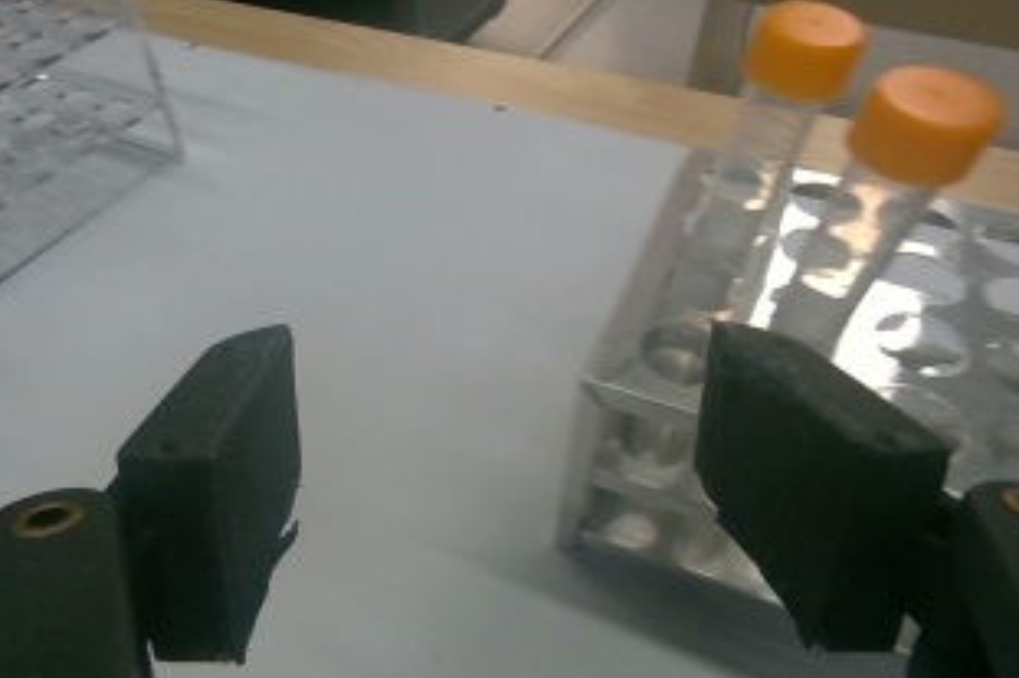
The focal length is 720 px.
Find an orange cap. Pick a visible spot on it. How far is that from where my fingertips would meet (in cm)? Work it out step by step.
Where the fingertips would meet: at (504, 424), depth ≈ 11.2 cm
Orange cap: at (928, 119), depth ≈ 11.3 cm
Forward = object depth - fingertip depth = 11.3 - 11.2 = 0.1 cm
Right of the fingertips ≈ 6.8 cm
Down from the fingertips ≈ -4.9 cm
Total distance = sqrt(forward^2 + right^2 + down^2) = sqrt(0.1^2 + 6.8^2 + (-4.9)^2) = 8.4 cm
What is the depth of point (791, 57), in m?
0.136
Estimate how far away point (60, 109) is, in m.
0.309
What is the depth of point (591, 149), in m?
0.343
